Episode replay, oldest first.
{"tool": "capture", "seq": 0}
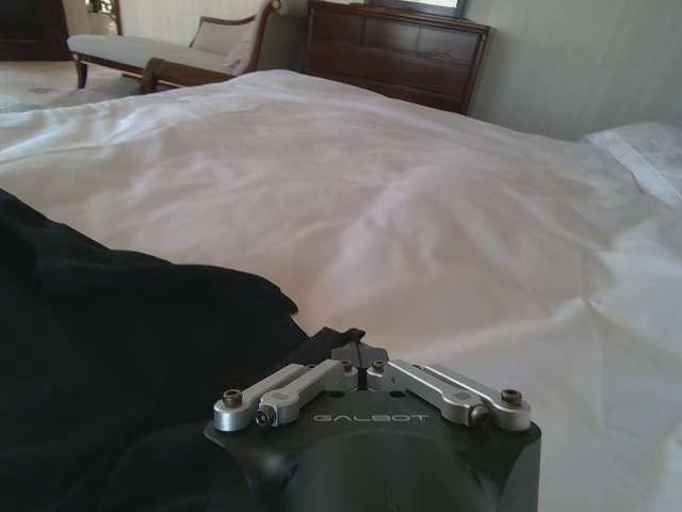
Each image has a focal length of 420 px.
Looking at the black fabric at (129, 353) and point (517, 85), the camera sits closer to the black fabric at (129, 353).
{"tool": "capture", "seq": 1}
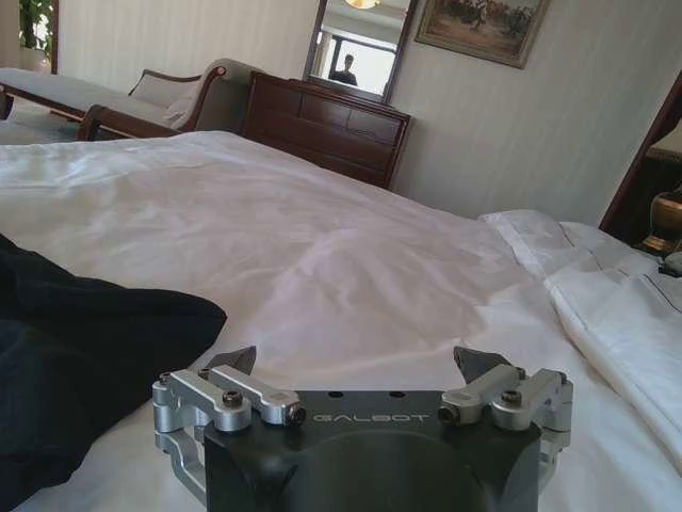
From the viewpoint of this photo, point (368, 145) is 2.86 m away.
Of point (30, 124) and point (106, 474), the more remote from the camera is point (30, 124).
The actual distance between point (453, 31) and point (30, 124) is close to 3.37 m.
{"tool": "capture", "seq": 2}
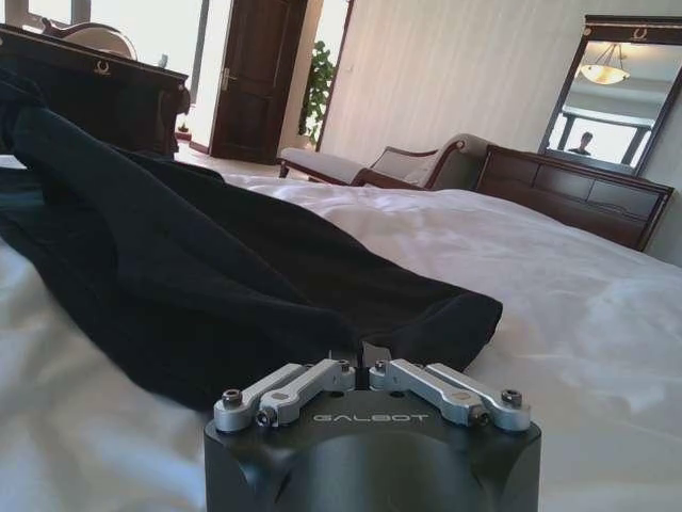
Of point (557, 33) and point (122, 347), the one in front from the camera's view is point (122, 347).
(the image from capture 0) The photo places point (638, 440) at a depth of 0.27 m.
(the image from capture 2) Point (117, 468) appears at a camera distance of 0.18 m.
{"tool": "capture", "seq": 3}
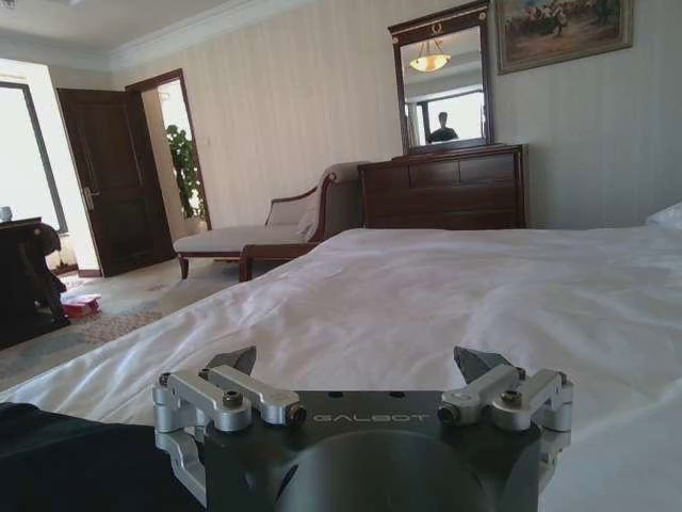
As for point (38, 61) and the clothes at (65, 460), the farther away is point (38, 61).
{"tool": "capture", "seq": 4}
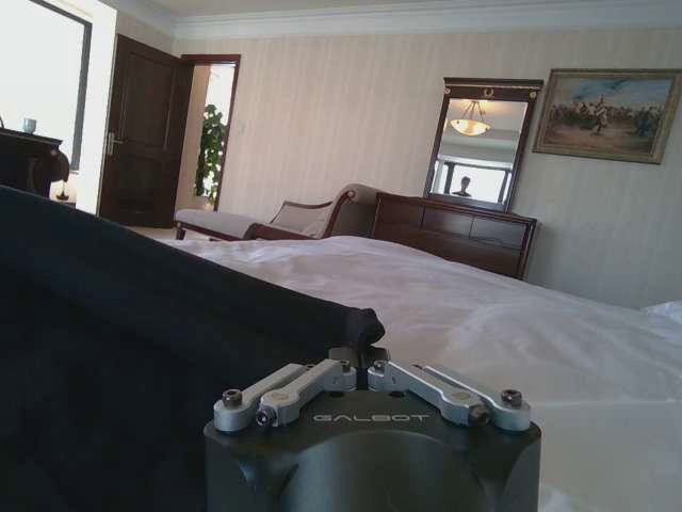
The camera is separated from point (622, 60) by 2.83 m.
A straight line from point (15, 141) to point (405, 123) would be 2.87 m long.
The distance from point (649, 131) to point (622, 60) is 0.53 m.
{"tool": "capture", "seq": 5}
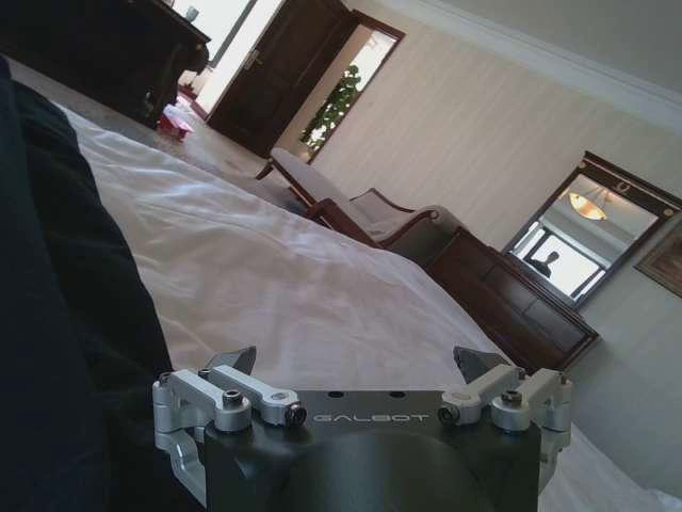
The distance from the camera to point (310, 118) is 5.42 m.
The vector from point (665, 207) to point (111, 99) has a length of 3.94 m.
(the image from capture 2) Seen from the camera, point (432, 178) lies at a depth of 3.10 m.
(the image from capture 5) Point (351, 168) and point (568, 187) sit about 2.12 m from each other.
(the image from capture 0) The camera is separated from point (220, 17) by 3.45 m.
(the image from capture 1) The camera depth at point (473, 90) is 3.02 m.
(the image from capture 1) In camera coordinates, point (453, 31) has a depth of 2.94 m.
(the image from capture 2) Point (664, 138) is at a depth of 2.75 m.
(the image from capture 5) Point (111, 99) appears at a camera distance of 3.03 m.
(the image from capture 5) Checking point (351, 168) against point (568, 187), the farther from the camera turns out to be point (351, 168).
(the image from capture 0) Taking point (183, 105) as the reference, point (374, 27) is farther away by 1.72 m.
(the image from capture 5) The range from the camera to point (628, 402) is 2.71 m.
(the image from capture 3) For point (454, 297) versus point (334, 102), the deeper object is point (334, 102).
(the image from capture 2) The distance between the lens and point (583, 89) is 2.99 m.
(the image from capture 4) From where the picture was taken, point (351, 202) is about 3.14 m away.
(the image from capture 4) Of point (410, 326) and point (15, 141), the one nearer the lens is point (410, 326).
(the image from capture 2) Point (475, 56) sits 3.55 m from the camera.
